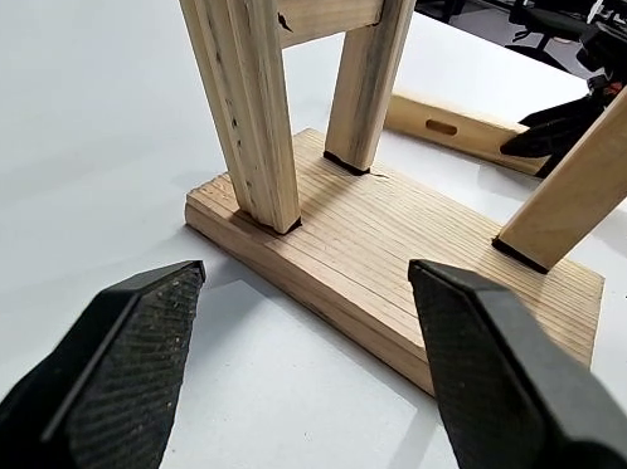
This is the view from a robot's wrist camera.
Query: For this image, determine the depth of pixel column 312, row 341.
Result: About 203 mm.
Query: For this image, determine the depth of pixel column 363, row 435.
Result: About 175 mm.
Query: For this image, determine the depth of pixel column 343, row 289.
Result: About 199 mm.
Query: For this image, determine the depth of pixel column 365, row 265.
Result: About 216 mm.
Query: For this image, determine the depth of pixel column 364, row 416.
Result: About 181 mm.
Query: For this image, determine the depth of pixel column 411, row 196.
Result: About 284 mm.
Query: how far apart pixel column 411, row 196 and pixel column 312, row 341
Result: It comes to 137 mm.
